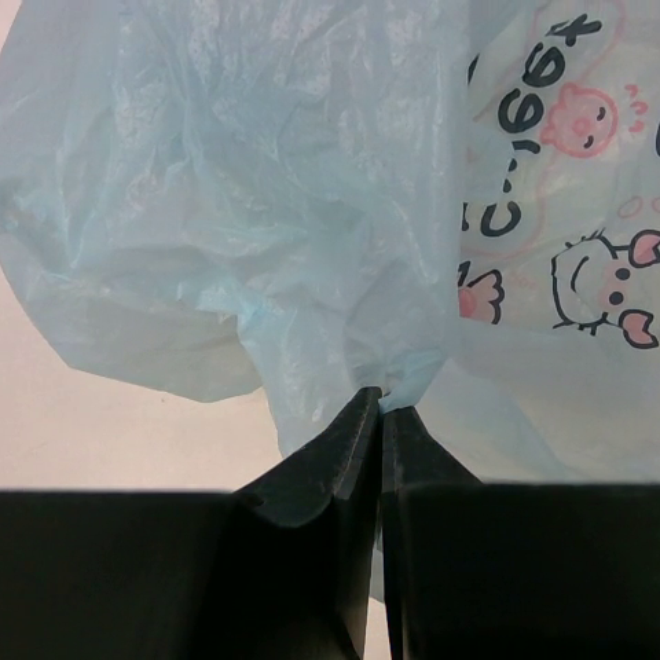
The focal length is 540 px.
Compared with the bag at (222, 191), which side is the pink printed face motif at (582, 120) on in the image, left or right?
(A) left (B) right
B
Does the pink printed face motif have a width smaller than 8 centimetres?
(A) Yes (B) No
A
